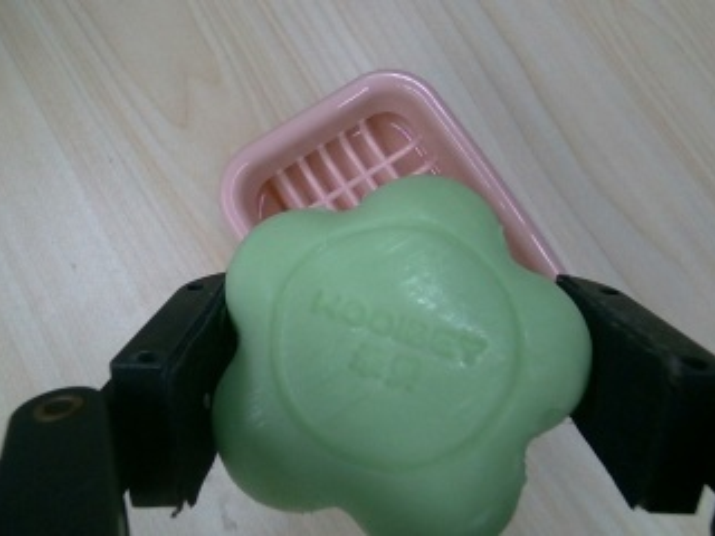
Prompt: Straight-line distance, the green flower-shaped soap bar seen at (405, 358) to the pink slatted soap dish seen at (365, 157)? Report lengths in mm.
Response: approximately 121 millimeters

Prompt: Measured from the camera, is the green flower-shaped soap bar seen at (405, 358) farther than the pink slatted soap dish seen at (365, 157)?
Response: nope

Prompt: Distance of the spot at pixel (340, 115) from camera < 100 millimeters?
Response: nope

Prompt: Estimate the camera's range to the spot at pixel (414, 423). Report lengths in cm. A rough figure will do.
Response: approximately 7 centimeters

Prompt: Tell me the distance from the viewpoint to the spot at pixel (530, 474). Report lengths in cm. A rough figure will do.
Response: approximately 18 centimeters

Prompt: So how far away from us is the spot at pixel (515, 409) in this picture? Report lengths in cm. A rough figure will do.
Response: approximately 7 centimeters

